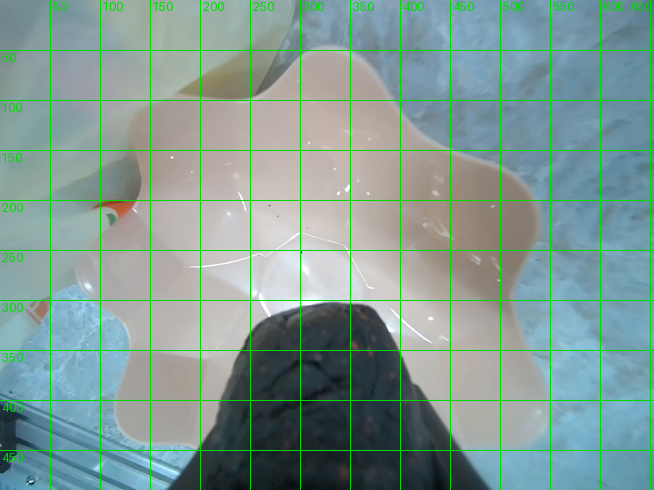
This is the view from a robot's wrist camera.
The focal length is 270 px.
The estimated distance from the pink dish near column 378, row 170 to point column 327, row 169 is 0.033 m.
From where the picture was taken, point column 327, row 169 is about 0.175 m away.
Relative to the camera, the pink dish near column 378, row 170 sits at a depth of 0.163 m.
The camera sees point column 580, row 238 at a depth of 0.170 m.
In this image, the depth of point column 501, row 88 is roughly 0.166 m.
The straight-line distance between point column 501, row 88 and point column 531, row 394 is 0.158 m.
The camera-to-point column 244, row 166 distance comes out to 0.183 m.
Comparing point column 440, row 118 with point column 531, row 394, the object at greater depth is point column 440, row 118.
